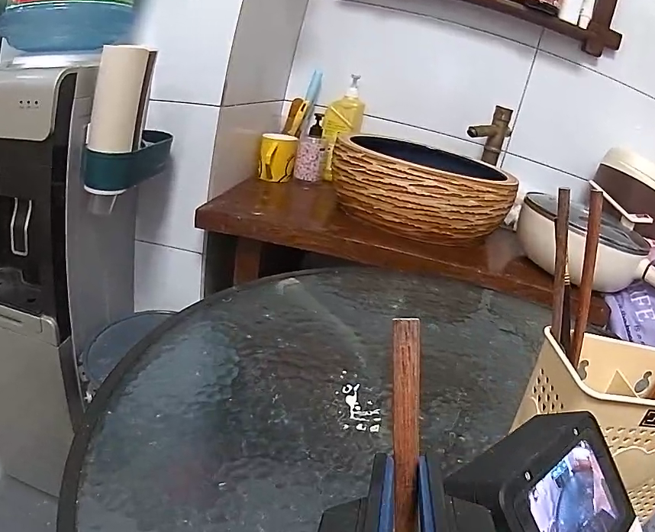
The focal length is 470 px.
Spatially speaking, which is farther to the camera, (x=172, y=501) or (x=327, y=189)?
(x=327, y=189)

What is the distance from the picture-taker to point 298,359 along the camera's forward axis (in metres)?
0.459

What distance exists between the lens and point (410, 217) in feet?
2.676

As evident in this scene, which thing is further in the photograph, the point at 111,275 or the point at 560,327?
the point at 111,275

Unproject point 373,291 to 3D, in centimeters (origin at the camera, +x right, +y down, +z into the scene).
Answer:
(6.3, 3.4, 63.4)

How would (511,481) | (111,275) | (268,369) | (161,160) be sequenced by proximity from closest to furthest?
(511,481)
(268,369)
(161,160)
(111,275)

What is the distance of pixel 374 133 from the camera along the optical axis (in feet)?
3.878

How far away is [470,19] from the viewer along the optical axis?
103.2 centimetres

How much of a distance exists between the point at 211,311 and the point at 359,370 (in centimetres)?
18.1

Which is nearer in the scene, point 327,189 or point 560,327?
point 560,327

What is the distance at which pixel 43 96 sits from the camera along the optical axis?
0.567 metres

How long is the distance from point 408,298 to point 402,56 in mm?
749

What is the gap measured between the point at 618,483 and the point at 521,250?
854 millimetres

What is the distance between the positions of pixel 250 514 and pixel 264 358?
0.614ft

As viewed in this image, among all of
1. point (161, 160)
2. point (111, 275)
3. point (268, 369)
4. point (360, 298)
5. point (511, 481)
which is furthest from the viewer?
point (111, 275)

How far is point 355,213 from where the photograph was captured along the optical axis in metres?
0.894

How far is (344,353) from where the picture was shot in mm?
484

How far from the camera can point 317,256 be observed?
2.931 ft

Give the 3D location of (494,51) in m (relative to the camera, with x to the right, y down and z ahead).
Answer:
(0.390, -0.560, 1.047)

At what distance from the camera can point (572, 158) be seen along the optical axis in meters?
1.095

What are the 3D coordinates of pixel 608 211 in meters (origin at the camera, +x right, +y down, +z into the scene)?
(0.596, -0.139, 0.879)

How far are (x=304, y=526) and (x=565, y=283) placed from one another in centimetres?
23.0

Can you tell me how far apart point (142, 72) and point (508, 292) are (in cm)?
70.5
